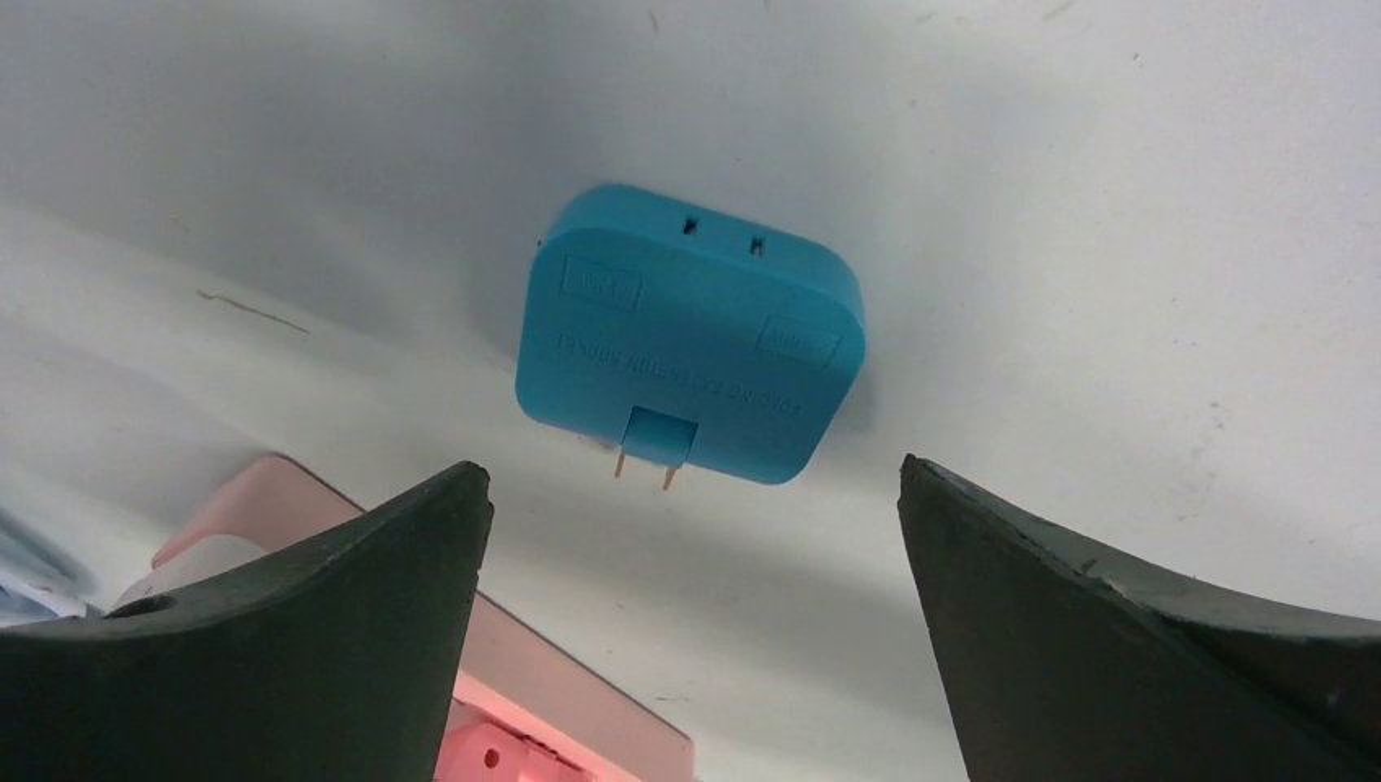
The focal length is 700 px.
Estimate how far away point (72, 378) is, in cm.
18.5
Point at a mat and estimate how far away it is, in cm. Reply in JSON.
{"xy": [1140, 245], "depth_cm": 12.8}
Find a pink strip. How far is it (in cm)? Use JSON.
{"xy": [538, 716], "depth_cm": 22.9}
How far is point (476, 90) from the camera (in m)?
0.124
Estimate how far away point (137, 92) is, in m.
0.131
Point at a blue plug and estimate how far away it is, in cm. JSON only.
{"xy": [691, 334], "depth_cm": 13.4}
